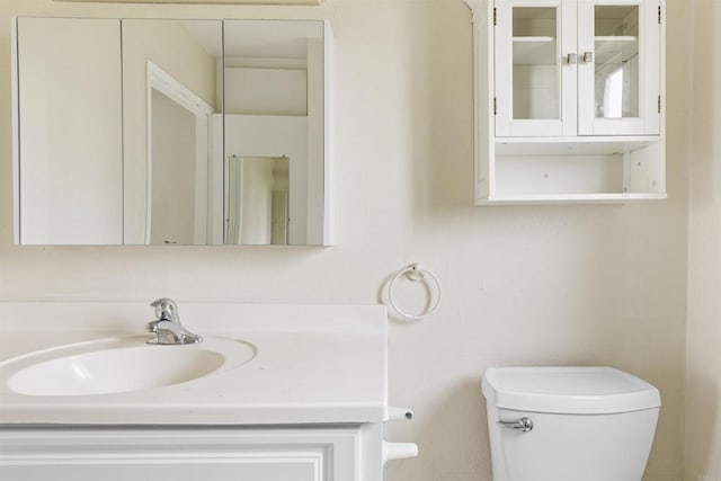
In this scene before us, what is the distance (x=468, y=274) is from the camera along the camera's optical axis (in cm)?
139

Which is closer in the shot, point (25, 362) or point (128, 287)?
point (25, 362)

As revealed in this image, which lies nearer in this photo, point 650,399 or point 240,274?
point 650,399

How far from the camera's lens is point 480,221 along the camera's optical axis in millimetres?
1383

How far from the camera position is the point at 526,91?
4.02 ft

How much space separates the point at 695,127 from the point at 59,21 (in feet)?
5.40

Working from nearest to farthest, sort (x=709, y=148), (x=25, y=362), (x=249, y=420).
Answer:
(x=249, y=420), (x=25, y=362), (x=709, y=148)

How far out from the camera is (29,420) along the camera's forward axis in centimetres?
82

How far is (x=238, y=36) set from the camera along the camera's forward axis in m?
1.31

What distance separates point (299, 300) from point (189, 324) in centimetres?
29

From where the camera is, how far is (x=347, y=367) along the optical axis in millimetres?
1037

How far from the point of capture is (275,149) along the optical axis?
1305mm

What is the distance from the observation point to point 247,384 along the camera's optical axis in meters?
0.92

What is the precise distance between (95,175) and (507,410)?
3.80 feet

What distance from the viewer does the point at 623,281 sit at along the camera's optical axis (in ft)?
4.53

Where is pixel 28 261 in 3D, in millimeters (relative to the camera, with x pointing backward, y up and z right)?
(-1386, -57, -889)

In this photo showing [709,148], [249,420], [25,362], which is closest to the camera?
[249,420]

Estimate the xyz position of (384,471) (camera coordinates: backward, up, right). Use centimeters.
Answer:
(-139, -62, 7)

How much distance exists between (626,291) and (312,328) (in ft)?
2.77

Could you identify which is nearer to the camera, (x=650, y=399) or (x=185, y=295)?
(x=650, y=399)

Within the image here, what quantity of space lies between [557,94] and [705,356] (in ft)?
2.50

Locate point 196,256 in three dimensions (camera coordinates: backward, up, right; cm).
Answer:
(-139, -4, -44)

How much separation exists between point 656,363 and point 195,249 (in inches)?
50.1
